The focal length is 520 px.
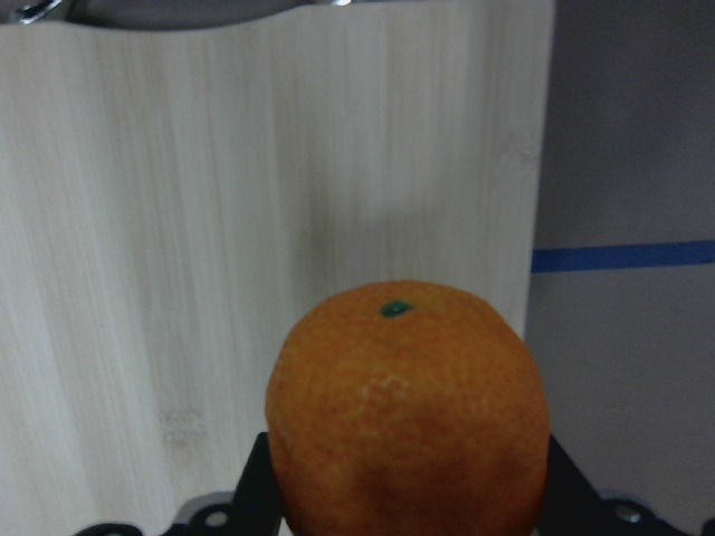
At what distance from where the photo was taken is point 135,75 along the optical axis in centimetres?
17.7

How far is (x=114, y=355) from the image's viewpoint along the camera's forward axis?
211mm

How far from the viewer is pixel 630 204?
0.700ft

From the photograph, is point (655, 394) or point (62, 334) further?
point (655, 394)

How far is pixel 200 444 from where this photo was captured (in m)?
0.227

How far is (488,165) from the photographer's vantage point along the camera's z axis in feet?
0.639

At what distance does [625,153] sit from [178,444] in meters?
0.224

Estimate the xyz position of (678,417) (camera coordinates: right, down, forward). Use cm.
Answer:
(15.4, 7.3, 25.0)

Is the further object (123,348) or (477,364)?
(123,348)

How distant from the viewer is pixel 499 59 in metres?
0.183

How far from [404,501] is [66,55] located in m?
0.175

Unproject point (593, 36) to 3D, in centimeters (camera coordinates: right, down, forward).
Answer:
(8.5, -8.5, 19.0)

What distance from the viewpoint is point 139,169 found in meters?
0.186

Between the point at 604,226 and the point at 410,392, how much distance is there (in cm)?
14.5

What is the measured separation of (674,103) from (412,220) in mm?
112

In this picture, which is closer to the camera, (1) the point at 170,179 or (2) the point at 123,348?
(1) the point at 170,179

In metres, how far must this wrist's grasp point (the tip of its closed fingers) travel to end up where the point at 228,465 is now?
0.105

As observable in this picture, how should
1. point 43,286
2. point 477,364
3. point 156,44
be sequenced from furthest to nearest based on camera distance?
point 43,286
point 156,44
point 477,364

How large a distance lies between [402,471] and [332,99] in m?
0.127

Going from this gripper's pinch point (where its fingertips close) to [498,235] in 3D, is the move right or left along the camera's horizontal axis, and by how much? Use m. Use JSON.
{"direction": "right", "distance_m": 0.042}

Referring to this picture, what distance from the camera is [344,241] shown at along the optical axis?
0.653ft

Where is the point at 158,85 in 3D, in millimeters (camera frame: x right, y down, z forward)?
(-70, -63, 178)

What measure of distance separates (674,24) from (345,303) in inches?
6.48

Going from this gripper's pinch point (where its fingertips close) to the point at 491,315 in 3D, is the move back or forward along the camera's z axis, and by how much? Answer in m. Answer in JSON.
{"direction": "back", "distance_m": 0.022}

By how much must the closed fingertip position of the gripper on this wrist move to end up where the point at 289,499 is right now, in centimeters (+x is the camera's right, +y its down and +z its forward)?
(-2.9, -0.4, -3.9)

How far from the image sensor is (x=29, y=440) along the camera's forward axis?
22.3 centimetres

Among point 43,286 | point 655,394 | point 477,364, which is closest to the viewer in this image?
point 477,364
